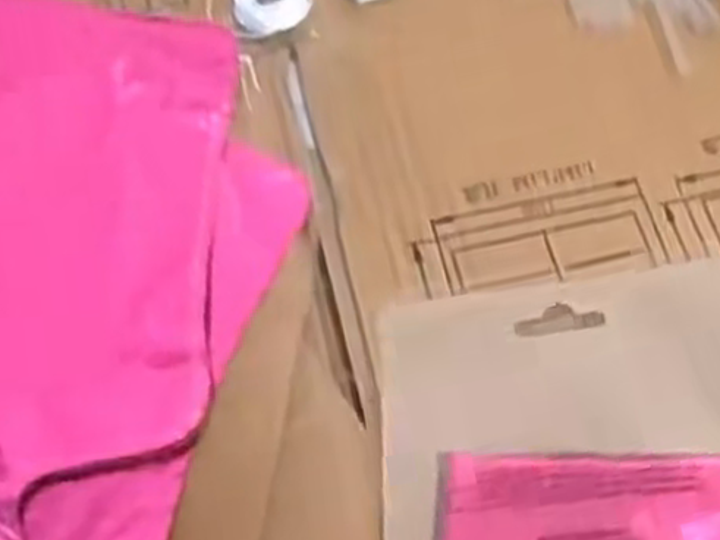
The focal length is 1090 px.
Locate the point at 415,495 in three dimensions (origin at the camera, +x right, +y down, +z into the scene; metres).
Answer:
(0.016, 0.065, 0.321)

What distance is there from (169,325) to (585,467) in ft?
0.452

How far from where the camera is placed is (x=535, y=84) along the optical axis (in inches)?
15.56

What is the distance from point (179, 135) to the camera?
0.391m

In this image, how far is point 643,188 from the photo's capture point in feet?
1.223

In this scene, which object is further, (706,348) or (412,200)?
(412,200)

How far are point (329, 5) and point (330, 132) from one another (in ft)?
0.194

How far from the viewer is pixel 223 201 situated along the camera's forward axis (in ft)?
1.237

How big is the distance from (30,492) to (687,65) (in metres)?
0.266

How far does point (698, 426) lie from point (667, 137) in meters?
0.118

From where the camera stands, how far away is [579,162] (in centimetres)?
37.9

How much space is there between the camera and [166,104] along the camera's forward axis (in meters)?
0.398

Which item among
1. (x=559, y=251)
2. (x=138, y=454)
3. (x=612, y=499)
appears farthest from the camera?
(x=559, y=251)

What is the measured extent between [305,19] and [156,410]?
0.530 ft

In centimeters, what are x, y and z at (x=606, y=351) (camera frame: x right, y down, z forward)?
(7.4, 2.4, 32.6)

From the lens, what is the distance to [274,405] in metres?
0.340

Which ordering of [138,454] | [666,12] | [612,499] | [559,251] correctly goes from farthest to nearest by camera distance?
1. [666,12]
2. [559,251]
3. [138,454]
4. [612,499]

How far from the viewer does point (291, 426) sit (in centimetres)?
33.7

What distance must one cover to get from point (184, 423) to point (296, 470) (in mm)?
37

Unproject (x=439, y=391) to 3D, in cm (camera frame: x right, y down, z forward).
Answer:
(2.4, 3.6, 33.1)

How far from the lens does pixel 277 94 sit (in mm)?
399

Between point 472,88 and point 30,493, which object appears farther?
point 472,88

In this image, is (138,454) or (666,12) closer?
(138,454)
